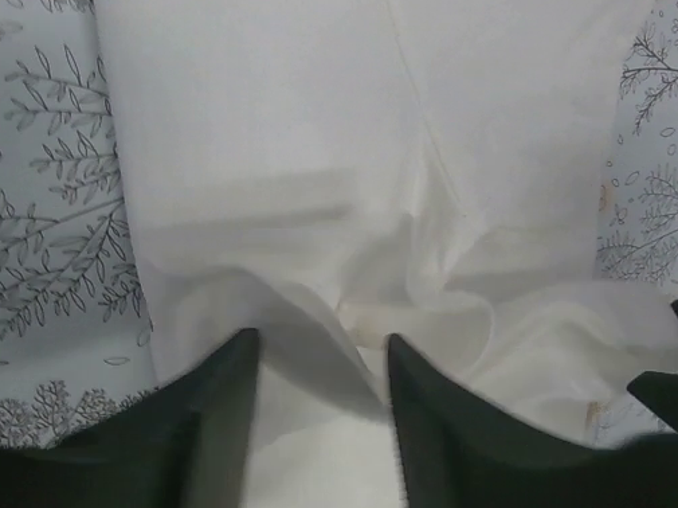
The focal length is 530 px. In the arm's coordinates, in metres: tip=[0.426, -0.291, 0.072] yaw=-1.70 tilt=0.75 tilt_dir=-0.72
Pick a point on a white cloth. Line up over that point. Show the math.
White cloth: at (363, 135)
Where the gripper would land: (271, 305)
Gap right in the image ≈ 0.041 m
Gap up in the image ≈ 0.056 m
Image right, in the arm's axes = (cos(yaw), sin(yaw)) = (cos(-1.70), sin(-1.70)) = (-0.129, -0.992)
Image up, in the arm's axes = (-sin(yaw), cos(yaw)) = (0.992, -0.129)
Move = gap right × image right + gap up × image up = 0.041 × (-0.129, -0.992) + 0.056 × (0.992, -0.129) = (0.050, -0.048) m
New position = tip + move = (0.426, -0.291) + (0.050, -0.048) = (0.476, -0.339) m
Distance to move = √(0.050² + (-0.048)²) = 0.069 m
Lined up before moving (within 0.02 m)? 0.069 ≥ 0.02, so no
